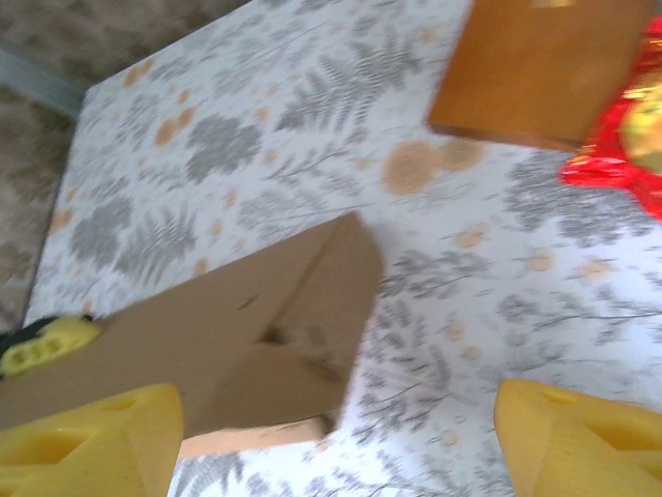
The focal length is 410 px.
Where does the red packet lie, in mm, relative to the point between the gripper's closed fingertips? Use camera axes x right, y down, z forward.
(146, -81, 127)
